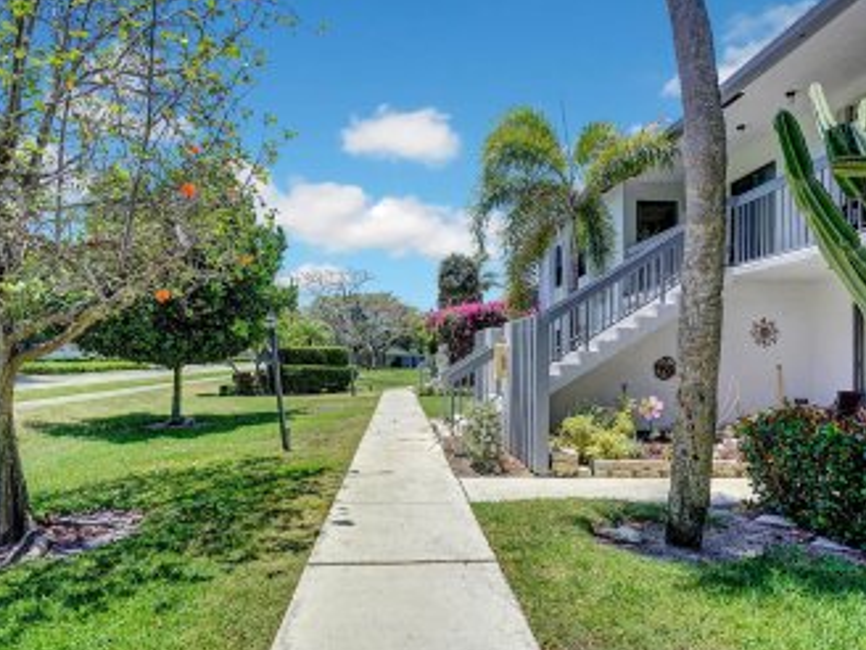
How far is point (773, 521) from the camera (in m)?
7.336
